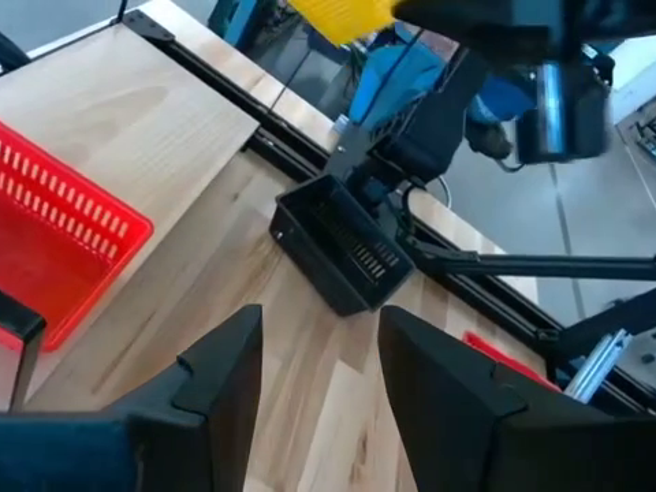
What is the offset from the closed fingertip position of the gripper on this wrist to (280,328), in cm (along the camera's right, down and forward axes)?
(-4.8, 6.2, 32.5)

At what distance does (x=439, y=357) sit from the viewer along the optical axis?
0.079 metres

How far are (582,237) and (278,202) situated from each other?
315.0cm

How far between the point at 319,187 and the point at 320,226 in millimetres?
47

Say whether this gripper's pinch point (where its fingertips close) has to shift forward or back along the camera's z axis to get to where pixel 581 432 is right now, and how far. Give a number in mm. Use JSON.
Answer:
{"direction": "back", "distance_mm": 62}

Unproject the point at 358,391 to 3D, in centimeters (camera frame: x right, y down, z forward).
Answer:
(3.0, 14.6, 44.6)

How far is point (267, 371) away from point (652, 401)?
0.658 metres

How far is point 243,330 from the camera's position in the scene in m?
0.087

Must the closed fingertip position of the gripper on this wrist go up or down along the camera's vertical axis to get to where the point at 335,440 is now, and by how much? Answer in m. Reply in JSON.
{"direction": "down", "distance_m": 0.156}

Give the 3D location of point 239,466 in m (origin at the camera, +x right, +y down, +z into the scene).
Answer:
(-0.016, 0.040, 0.078)

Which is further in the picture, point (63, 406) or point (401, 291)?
point (401, 291)

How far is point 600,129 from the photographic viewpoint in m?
0.275

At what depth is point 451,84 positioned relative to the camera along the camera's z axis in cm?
50.0

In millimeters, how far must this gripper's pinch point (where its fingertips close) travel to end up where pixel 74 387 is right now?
280

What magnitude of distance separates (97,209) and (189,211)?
0.151 meters

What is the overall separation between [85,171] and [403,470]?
0.397 meters

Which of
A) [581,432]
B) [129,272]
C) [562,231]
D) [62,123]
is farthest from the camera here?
[562,231]

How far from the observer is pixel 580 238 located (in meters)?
3.057

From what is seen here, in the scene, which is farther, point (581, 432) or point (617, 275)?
point (617, 275)

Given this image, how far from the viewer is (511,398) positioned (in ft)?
0.214

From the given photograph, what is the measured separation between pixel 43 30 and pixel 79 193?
1.617m

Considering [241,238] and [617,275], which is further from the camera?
[617,275]

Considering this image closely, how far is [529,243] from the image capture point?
2.586m

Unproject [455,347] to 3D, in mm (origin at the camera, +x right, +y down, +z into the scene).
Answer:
(23, 19, 83)

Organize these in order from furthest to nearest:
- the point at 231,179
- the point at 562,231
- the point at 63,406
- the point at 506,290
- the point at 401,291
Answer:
1. the point at 562,231
2. the point at 506,290
3. the point at 401,291
4. the point at 231,179
5. the point at 63,406

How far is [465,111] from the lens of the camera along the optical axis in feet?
1.667

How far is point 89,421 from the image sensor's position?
0.033m
